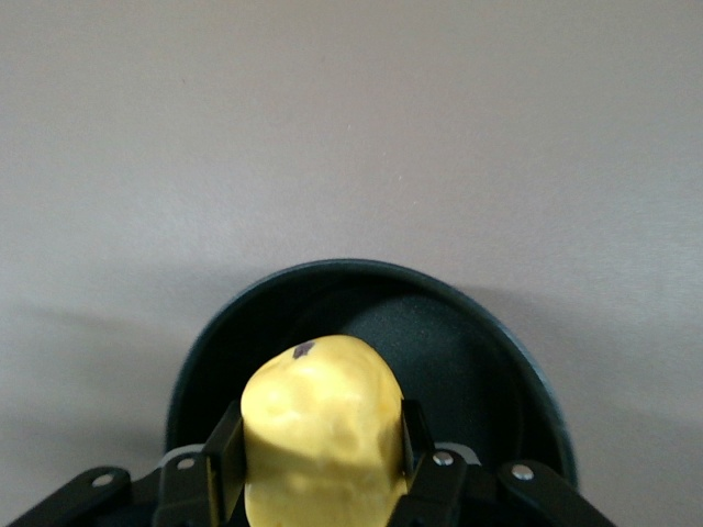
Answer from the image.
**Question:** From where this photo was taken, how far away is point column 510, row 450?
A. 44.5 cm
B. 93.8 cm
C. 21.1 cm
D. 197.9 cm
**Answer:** C

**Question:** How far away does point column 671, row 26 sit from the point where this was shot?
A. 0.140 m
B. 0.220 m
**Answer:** B

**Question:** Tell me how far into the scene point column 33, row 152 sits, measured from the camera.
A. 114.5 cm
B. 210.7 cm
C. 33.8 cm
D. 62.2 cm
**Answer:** C

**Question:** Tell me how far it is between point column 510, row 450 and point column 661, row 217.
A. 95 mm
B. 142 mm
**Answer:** B

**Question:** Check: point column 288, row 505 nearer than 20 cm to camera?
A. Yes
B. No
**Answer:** A

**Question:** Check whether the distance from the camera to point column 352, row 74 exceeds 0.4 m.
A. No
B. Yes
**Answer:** A

